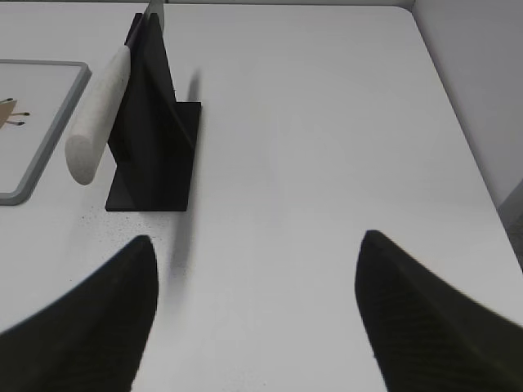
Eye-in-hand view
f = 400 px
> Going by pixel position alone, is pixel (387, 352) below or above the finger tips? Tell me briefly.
In the image, pixel (387, 352) is below the finger tips.
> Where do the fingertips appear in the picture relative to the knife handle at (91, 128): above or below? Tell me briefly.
The fingertips appear below the knife handle at (91, 128) in the picture.
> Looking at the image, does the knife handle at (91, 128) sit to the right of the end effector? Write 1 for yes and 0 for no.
0
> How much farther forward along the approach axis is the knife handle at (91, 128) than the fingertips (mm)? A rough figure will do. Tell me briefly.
About 145 millimeters.
